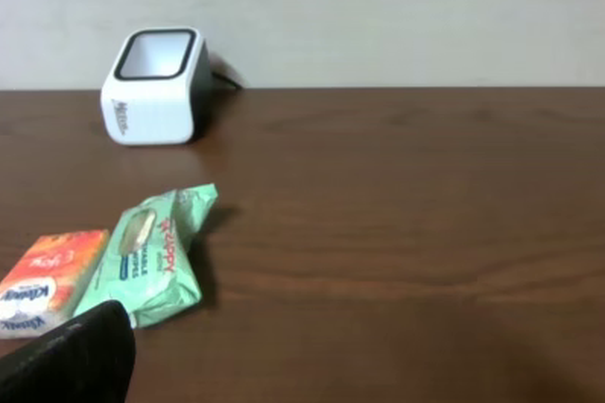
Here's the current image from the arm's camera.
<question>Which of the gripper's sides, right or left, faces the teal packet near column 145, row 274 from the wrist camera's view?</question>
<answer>Left.</answer>
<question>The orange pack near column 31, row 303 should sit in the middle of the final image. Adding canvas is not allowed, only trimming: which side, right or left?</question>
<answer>Right.</answer>
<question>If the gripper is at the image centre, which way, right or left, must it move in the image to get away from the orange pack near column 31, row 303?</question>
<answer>Right.</answer>
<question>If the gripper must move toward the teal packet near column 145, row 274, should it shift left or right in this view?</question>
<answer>Left.</answer>
